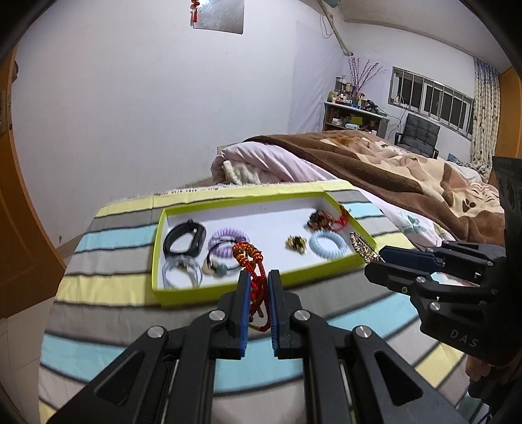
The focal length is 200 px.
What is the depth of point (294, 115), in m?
1.733
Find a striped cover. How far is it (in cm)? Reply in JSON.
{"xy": [106, 304], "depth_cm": 17.5}
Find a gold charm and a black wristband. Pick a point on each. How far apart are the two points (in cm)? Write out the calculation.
Gold charm: pixel (294, 242), depth ~ 26.7 cm
Black wristband: pixel (187, 227), depth ~ 28.0 cm
Gap in the image plane ~ 15.2 cm
Depth gap = 28.0 - 26.7 = 1.3 cm
Total distance = sqrt(gap in the image plane**2 + depth gap**2) = sqrt(15.2**2 + 1.3**2) = 15.3 cm
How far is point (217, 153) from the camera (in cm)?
136.7
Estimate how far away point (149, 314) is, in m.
0.179
